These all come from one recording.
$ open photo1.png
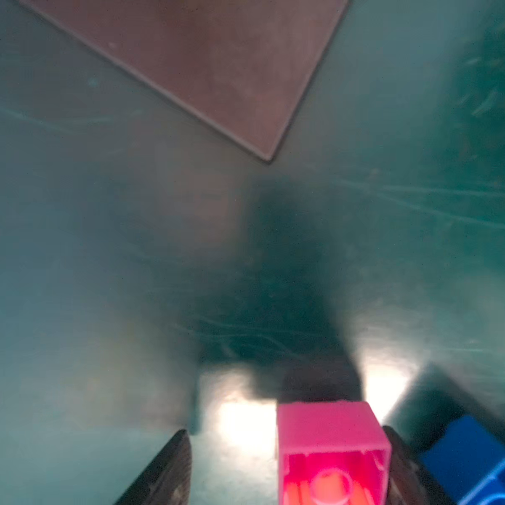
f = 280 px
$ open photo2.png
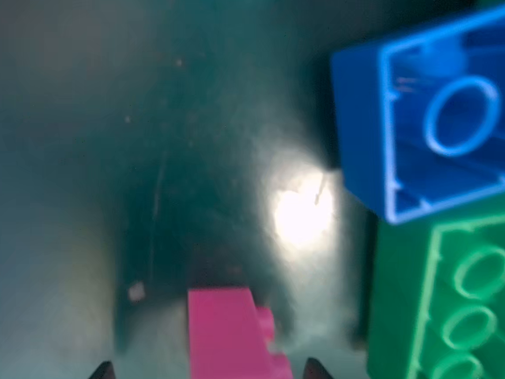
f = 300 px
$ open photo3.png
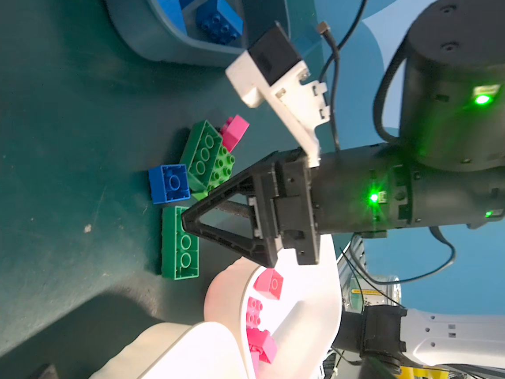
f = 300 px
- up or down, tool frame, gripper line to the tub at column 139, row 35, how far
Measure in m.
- 0.087 meters up
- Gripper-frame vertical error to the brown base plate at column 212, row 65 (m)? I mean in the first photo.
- 0.099 meters up
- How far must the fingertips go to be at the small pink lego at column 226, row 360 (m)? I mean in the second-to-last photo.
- 0.027 meters
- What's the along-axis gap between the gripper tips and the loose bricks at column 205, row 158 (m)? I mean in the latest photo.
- 0.235 meters
